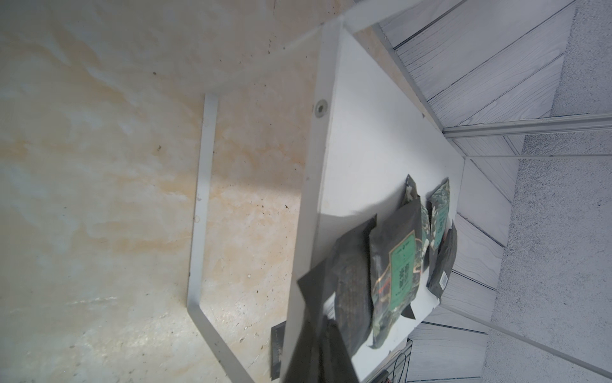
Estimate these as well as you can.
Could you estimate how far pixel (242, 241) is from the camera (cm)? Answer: 25.1 centimetres from the camera.
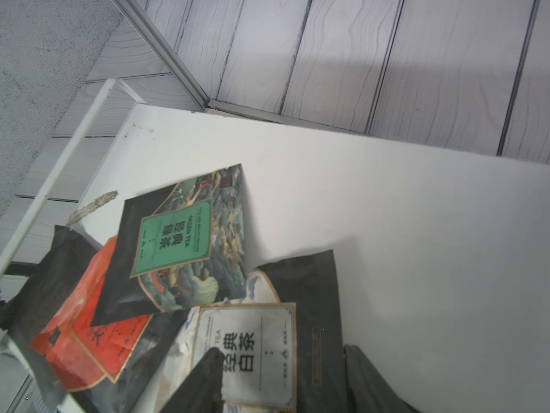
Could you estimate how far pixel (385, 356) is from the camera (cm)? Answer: 9.1 centimetres from the camera.
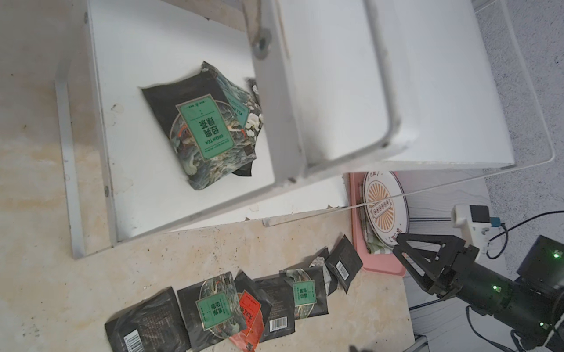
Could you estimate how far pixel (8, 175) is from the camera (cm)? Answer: 27.0 centimetres from the camera.
